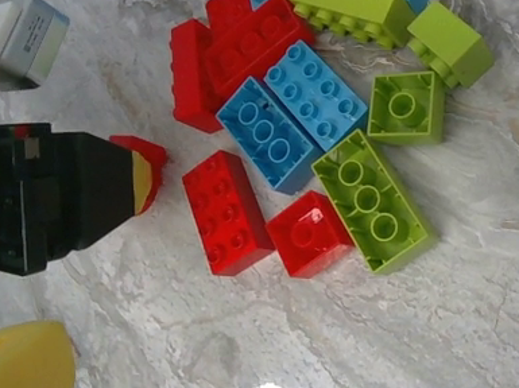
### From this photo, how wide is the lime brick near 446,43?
2.6 centimeters

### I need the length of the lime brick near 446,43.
4.1 centimeters

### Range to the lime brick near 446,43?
24.0 centimeters

